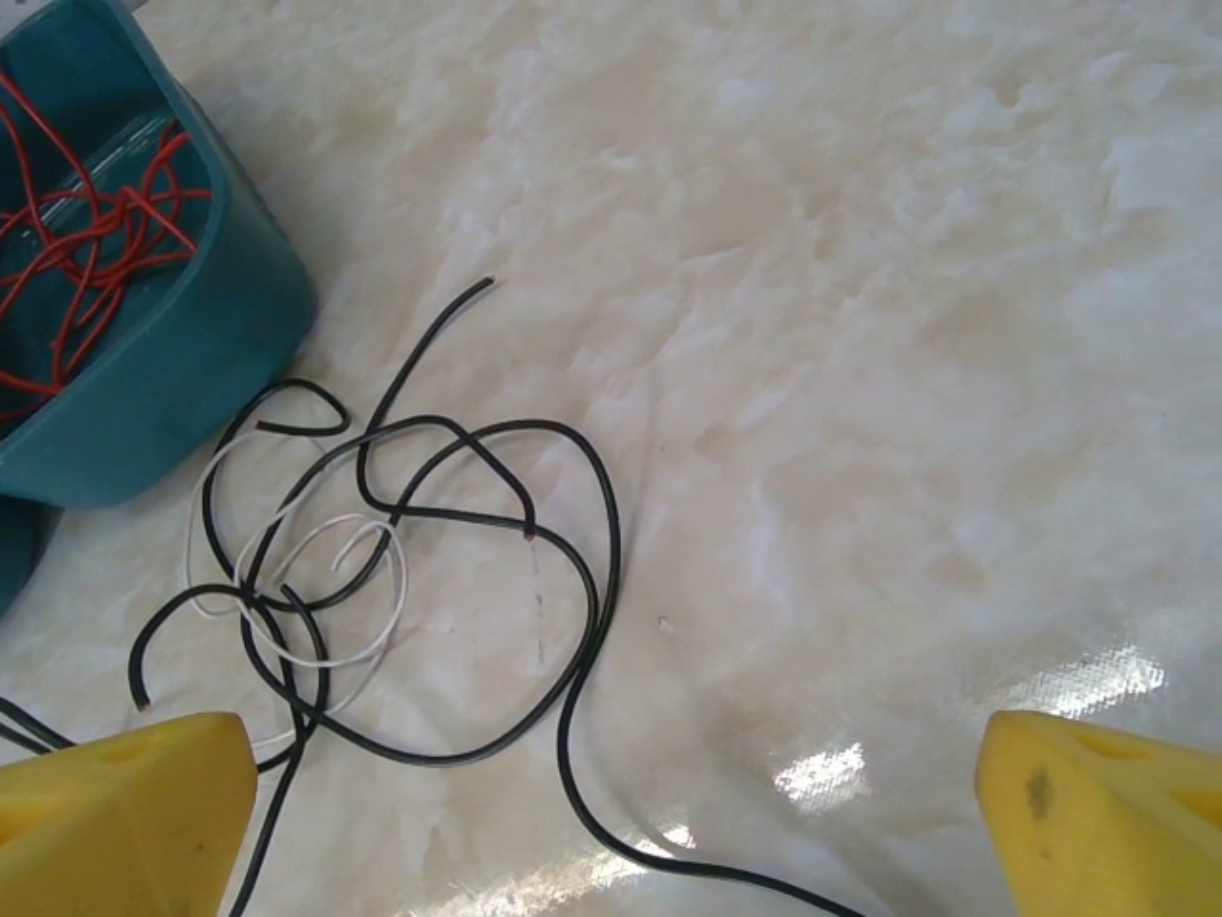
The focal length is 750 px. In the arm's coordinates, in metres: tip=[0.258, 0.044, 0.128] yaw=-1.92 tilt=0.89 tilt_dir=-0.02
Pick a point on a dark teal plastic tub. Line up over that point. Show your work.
Dark teal plastic tub: at (205, 333)
Where the gripper would land: (781, 758)
Gap right in the picture ≈ -0.180 m
Gap up in the picture ≈ 0.140 m
Picture right, in the arm's axes = (cos(yaw), sin(yaw)) = (cos(-1.92), sin(-1.92)) = (-0.342, -0.940)
Picture up, in the arm's axes = (-sin(yaw), cos(yaw)) = (0.940, -0.342)
Move = gap right * picture right + gap up * picture up = -0.180 * (-0.342, -0.940) + 0.140 * (0.940, -0.342) = (0.193, 0.121) m
Target = tip + move = (0.258, 0.044) + (0.193, 0.121) = (0.451, 0.165) m
Distance to move = sqrt(0.193^2 + 0.121^2) = 0.228 m
Lined up before moving (within 0.02 m)? 0.228 >= 0.02, so no
